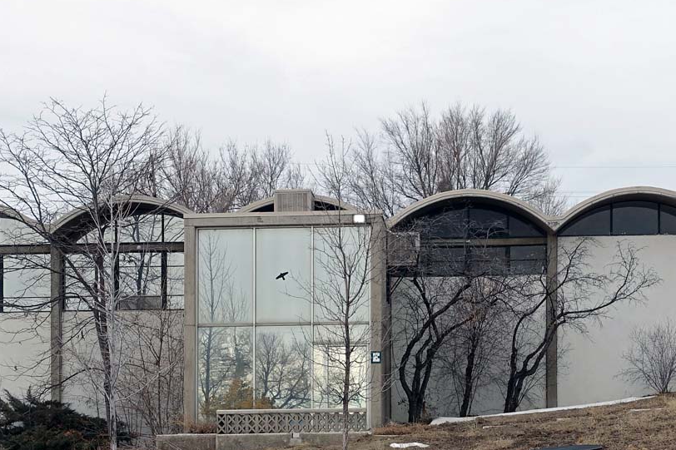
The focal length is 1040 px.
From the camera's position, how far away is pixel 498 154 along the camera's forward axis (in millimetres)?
51163

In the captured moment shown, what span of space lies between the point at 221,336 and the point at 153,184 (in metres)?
9.89

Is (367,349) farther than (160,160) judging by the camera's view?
No

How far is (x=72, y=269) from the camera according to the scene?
106 feet

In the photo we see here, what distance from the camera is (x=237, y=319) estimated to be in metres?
26.0

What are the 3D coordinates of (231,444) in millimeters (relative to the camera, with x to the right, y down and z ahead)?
(-2475, 5129, 24010)

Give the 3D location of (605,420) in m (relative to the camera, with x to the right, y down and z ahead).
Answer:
(5.81, 4.25, 22.69)

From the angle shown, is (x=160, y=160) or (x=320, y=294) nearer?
(x=320, y=294)

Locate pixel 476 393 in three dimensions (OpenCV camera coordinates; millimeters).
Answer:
(4469, 5426, 33542)

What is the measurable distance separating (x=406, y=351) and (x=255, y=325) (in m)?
8.51

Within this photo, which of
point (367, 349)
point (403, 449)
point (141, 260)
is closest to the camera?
point (403, 449)

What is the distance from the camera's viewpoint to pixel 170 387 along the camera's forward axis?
29.2 metres

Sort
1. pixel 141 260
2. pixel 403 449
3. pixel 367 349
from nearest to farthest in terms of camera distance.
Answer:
pixel 403 449 → pixel 367 349 → pixel 141 260

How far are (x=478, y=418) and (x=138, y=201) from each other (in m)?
11.8

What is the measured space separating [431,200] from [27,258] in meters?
12.7

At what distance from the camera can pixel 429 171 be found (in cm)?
5109

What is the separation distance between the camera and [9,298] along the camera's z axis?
32541 mm

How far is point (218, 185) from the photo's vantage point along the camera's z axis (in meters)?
53.5

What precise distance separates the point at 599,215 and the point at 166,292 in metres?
13.9

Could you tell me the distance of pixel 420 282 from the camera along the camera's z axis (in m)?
33.0

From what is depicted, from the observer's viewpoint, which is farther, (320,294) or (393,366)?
(393,366)

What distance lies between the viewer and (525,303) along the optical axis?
33.1 m

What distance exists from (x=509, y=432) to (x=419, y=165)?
30.4m
